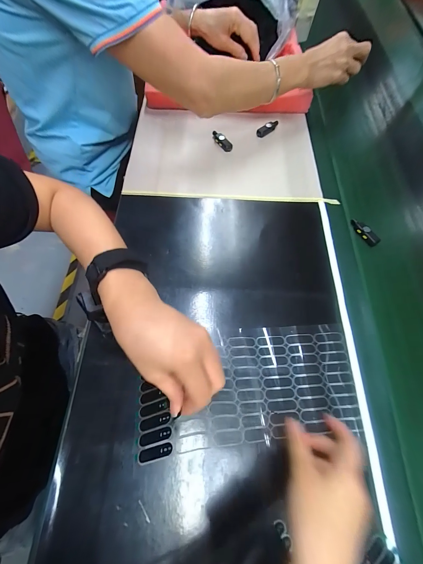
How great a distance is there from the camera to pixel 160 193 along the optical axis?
428mm

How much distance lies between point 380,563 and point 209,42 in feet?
2.999

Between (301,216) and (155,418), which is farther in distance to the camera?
(301,216)

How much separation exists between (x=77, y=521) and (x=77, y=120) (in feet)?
2.212

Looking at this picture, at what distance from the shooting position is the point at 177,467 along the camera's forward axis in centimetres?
26.5

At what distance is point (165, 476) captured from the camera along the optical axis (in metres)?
0.262

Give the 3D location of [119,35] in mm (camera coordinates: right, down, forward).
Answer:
(-128, -344, 325)

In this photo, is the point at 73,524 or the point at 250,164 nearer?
the point at 73,524

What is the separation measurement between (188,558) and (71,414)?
195 millimetres

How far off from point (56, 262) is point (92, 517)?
4.150 feet

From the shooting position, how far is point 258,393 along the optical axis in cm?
28.7

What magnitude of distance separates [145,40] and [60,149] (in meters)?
0.336

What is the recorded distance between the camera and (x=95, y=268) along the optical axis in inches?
8.94

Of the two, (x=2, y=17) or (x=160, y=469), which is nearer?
(x=160, y=469)

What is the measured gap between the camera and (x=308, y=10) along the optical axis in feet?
1.891

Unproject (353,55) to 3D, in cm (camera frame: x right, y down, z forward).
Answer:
(26.1, -41.4, 42.7)

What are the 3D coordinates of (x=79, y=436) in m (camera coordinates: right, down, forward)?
(-0.157, 0.183, 0.277)

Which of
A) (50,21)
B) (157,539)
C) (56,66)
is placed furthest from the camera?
(56,66)

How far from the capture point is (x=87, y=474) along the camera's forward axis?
26.3 cm

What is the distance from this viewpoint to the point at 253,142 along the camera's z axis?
488 millimetres

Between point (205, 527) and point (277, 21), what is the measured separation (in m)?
0.899

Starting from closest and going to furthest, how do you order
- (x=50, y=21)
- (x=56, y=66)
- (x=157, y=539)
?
(x=157, y=539), (x=50, y=21), (x=56, y=66)

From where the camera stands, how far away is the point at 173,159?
0.474 metres
